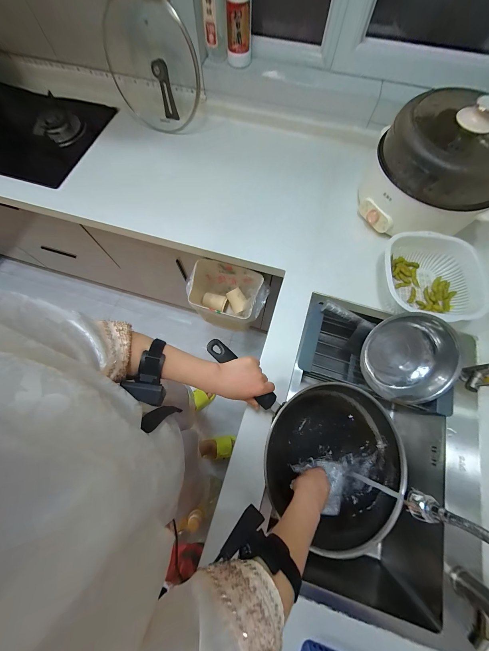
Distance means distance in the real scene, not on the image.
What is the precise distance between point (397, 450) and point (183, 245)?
773 mm

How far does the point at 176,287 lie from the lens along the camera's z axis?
1.241m

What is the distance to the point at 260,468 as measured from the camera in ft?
1.650

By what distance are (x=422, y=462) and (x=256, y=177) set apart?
115.9 cm

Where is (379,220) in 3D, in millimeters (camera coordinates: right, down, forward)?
(396, -309, 668)

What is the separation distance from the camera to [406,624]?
0.431m

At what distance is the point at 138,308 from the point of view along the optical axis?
5.045 ft

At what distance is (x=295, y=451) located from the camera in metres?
0.521

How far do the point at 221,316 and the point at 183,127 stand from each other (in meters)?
0.713

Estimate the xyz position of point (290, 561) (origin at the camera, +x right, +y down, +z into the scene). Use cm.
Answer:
(6.0, 30.8, 29.7)

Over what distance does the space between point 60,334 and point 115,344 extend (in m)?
0.079

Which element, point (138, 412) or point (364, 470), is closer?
point (138, 412)

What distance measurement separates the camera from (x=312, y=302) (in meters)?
0.633

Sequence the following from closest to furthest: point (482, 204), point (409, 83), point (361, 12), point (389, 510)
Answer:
1. point (389, 510)
2. point (482, 204)
3. point (361, 12)
4. point (409, 83)

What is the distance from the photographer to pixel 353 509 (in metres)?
0.492

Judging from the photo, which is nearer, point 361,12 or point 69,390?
point 69,390

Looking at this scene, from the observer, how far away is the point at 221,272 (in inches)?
32.39

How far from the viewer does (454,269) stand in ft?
2.103

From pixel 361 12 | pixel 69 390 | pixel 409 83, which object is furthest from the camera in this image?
pixel 409 83

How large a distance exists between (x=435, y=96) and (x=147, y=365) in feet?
2.893

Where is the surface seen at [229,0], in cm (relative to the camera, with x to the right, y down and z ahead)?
(-3.9, -83.0, 58.1)

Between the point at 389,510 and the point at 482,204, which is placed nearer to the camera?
the point at 389,510

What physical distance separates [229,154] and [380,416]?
108.1 centimetres
